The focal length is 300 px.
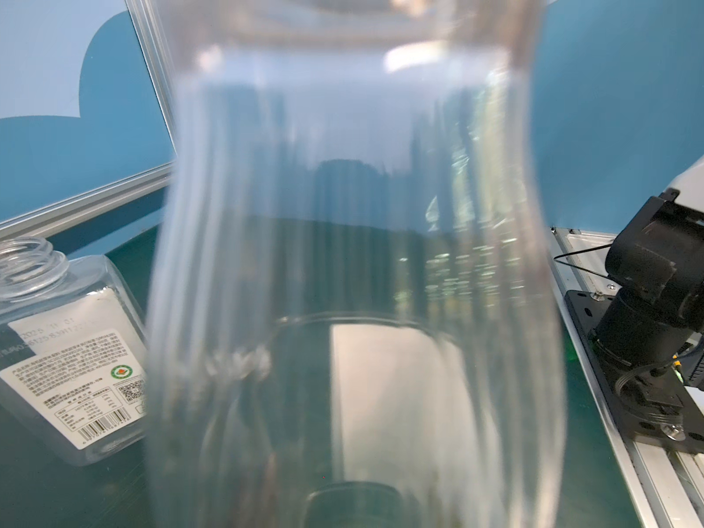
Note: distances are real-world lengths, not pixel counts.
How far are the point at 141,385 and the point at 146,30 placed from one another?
58.4cm

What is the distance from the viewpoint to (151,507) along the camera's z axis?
20.2 cm

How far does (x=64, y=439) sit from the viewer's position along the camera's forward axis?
187 millimetres

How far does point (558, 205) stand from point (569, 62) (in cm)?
19.9

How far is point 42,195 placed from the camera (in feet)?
1.422

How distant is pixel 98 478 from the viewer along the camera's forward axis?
0.713 feet

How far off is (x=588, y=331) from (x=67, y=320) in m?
0.447

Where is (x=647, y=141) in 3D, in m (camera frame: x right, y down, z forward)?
(0.436, -0.169, 0.433)

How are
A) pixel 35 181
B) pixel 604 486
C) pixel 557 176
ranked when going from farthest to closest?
pixel 557 176
pixel 35 181
pixel 604 486

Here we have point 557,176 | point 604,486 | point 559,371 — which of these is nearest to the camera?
point 604,486

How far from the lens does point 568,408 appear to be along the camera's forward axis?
254 millimetres

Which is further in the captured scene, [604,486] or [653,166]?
[653,166]

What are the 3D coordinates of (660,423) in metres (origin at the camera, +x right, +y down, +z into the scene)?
(0.257, 0.123, 0.227)

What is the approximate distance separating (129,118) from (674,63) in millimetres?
813

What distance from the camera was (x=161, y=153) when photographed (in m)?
0.601

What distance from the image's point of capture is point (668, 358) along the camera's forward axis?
0.824 ft

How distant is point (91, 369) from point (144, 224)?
0.466m

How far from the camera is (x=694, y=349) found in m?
0.242

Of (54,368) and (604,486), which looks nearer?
(54,368)

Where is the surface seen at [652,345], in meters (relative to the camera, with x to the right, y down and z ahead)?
(0.269, 0.068, 0.250)

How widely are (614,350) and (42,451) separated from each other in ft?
1.685

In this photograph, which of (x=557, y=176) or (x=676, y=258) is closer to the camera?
(x=676, y=258)

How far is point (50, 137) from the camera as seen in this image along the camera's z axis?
17.26 inches
